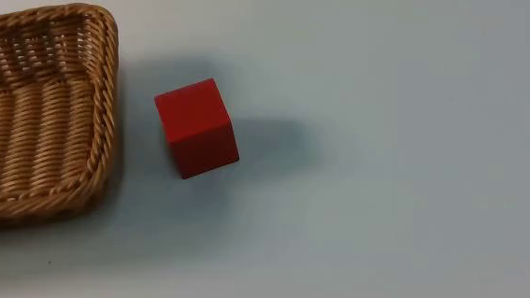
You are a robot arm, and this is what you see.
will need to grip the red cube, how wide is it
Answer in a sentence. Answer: It's about 4.8 cm across.
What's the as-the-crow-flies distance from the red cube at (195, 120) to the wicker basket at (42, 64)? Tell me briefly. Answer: Approximately 18.2 cm.
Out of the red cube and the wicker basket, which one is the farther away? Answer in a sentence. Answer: It would be the wicker basket.
